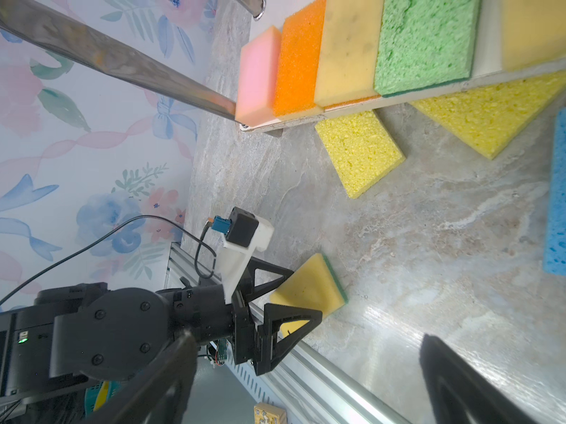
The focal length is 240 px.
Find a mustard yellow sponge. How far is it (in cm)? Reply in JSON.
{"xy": [365, 154], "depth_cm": 29.2}
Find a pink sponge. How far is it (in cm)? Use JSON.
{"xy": [254, 102], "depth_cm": 31.6}
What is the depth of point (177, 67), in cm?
63.8
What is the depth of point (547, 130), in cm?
20.1
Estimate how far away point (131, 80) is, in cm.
26.4
